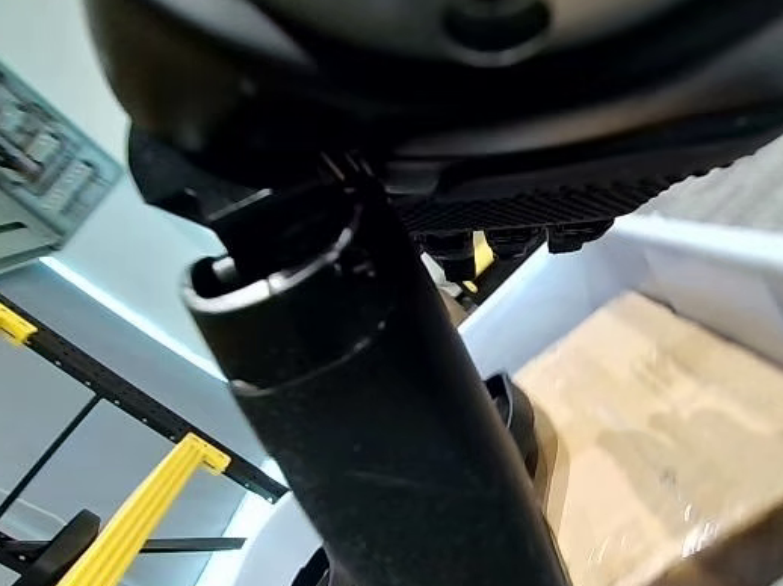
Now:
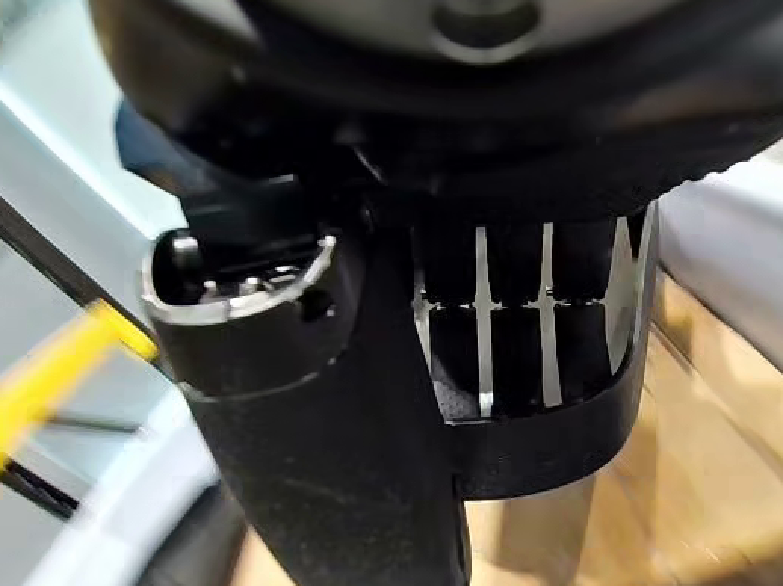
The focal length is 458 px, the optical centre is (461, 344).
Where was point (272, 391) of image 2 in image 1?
on the gripper
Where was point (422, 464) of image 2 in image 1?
on the gripper
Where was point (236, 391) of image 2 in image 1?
on the gripper
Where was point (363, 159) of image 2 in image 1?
on the gripper
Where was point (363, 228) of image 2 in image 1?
on the gripper
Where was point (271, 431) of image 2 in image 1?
on the gripper
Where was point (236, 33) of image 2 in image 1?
on the gripper
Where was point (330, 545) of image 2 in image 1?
on the gripper
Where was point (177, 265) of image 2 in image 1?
on the gripper
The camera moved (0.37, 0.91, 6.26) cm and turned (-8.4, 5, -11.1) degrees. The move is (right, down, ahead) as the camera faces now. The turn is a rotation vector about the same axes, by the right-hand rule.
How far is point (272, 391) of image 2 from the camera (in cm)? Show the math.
Same point in image 1: it moves with the camera, so can't triangulate
Depth by eye: about 6.0 cm
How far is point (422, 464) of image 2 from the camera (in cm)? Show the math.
Same point in image 1: it moves with the camera, so can't triangulate
Depth by eye: about 7.6 cm
